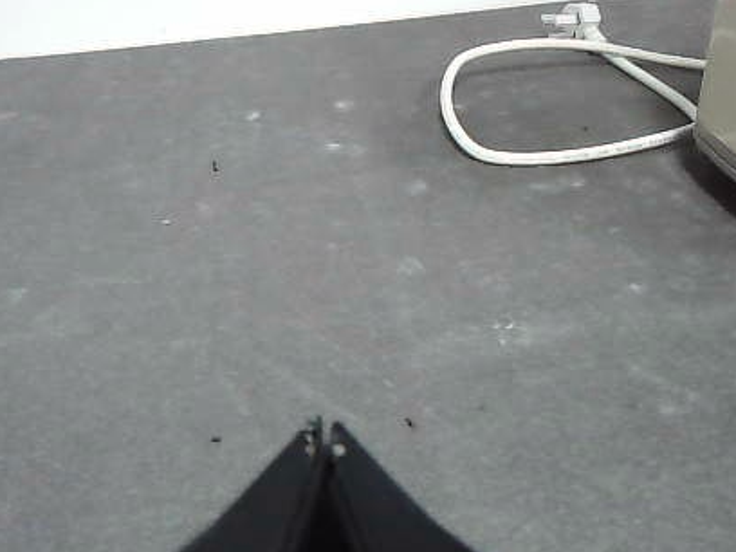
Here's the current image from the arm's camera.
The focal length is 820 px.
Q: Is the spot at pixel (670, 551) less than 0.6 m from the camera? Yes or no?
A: yes
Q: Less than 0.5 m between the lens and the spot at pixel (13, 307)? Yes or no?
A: yes
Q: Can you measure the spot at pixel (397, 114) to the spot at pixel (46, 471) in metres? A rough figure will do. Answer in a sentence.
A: The distance is about 0.35 m.
